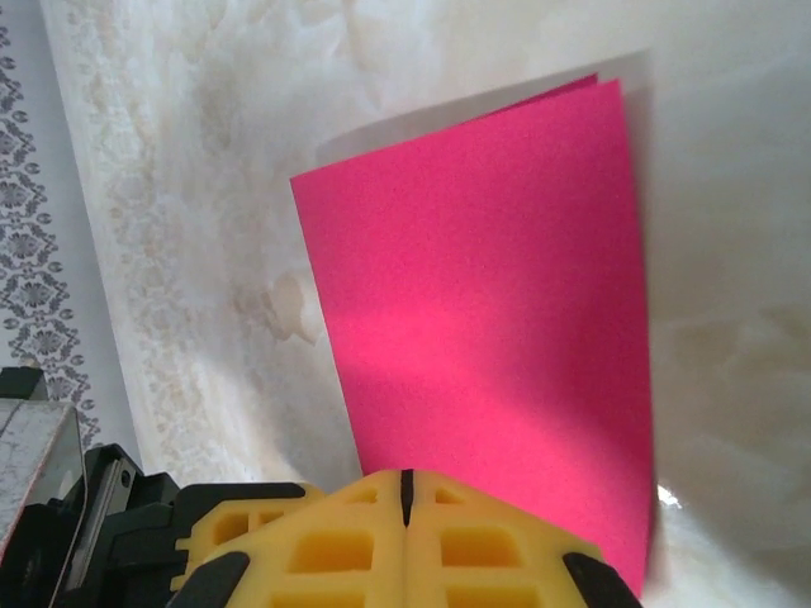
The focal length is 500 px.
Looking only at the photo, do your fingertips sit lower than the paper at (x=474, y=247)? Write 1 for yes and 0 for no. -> 1
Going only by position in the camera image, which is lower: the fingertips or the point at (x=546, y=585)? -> the point at (x=546, y=585)
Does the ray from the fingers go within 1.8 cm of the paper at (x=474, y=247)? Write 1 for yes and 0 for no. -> 0
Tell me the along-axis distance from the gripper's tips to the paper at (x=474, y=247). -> 34 mm
